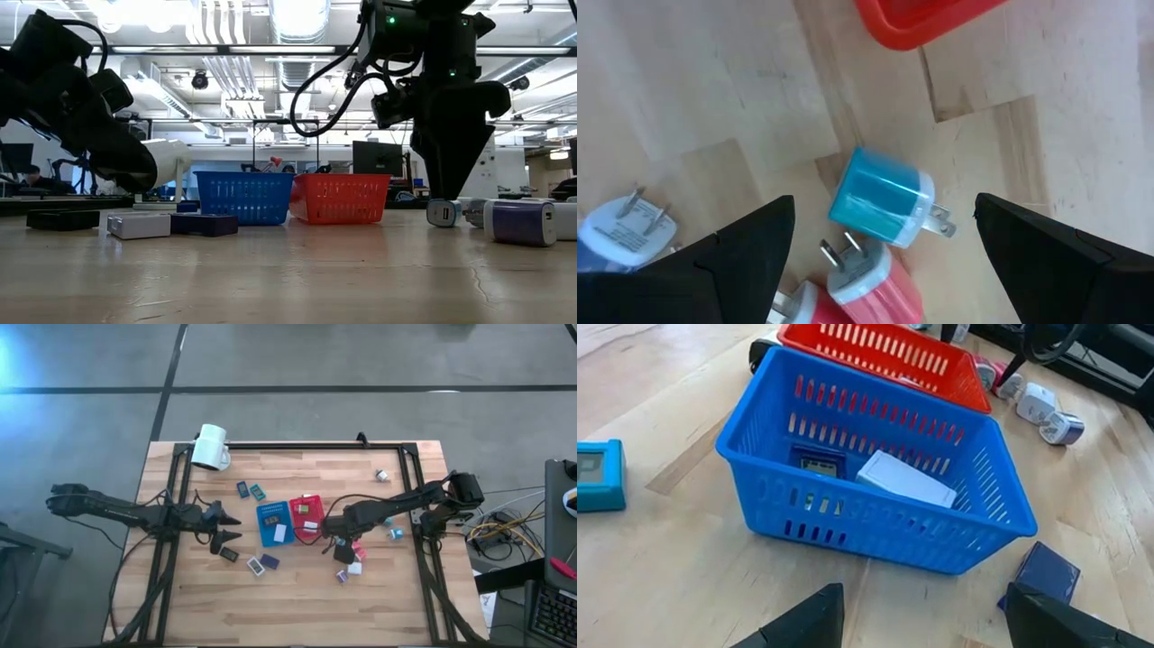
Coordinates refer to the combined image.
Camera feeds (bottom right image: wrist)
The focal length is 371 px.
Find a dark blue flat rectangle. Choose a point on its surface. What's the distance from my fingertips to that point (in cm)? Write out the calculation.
Where the fingertips would meet: at (928, 597), depth ≈ 11.0 cm
Dark blue flat rectangle: at (1047, 572), depth ≈ 22.7 cm
Ahead = object depth − fingertip depth = 22.7 − 11.0 = 11.7 cm
Right of the fingertips ≈ 8.5 cm
Down from the fingertips ≈ 0.5 cm
Straight-line distance = √(ahead² + right² + down²) = √(11.7² + 8.5² + 0.5²) = 14.5 cm
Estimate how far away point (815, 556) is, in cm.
19.8
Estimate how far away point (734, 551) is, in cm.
18.3
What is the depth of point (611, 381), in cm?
23.2
